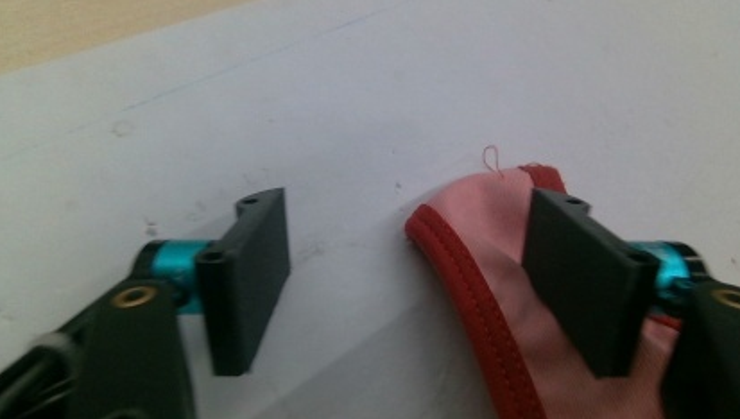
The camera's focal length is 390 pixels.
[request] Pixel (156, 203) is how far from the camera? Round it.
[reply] 0.10 m
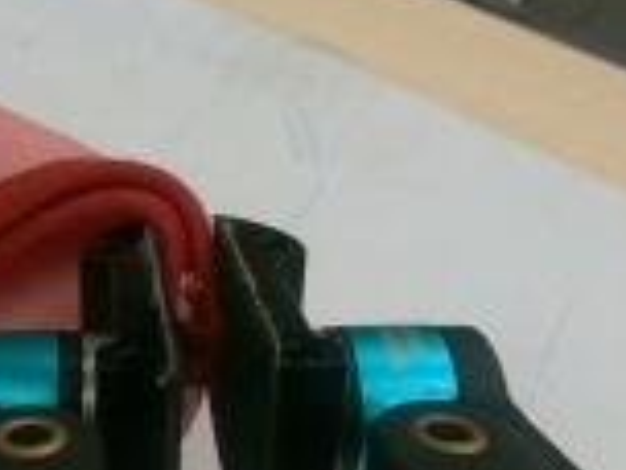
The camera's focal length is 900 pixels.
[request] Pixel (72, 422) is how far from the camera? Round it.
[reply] 0.07 m
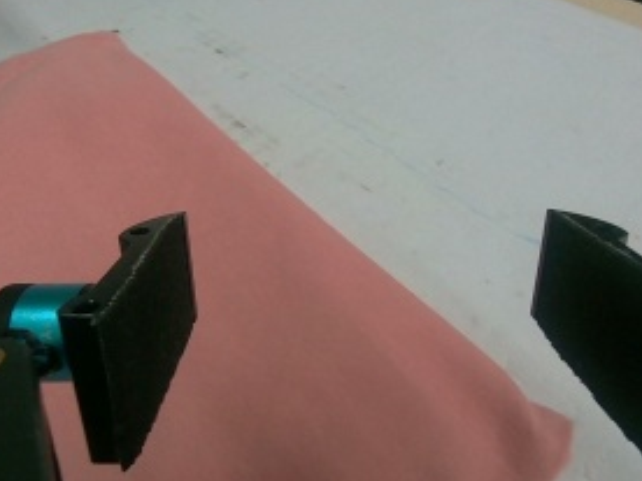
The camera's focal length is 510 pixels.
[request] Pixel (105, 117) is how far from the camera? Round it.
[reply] 0.26 m
